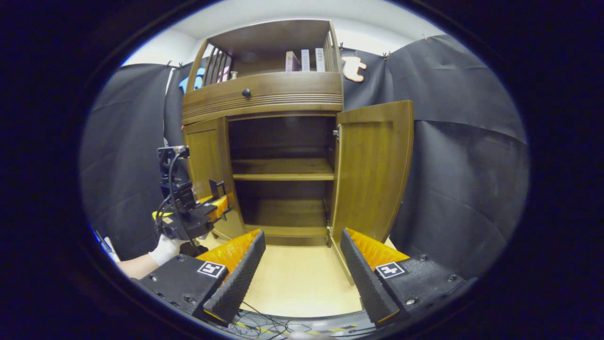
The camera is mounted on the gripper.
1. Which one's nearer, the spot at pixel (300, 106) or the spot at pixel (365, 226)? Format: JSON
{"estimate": "spot at pixel (365, 226)"}
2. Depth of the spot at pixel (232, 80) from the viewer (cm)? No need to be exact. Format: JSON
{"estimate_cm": 37}
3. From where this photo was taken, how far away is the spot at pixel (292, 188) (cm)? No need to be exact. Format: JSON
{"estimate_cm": 89}
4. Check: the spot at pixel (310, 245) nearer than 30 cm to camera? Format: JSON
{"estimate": false}
